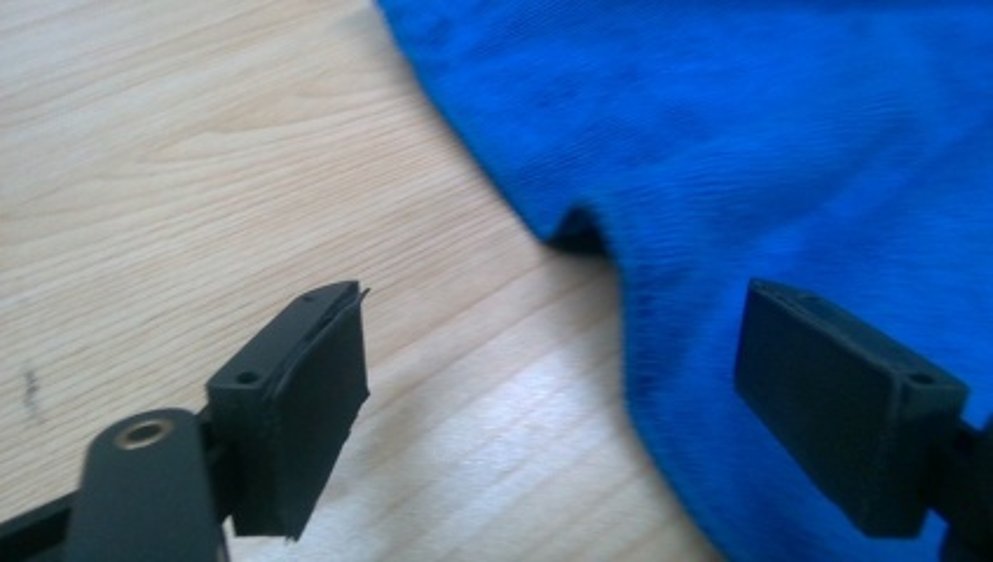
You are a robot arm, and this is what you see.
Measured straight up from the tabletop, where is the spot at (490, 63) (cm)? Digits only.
0.0
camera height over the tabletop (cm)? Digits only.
11.6
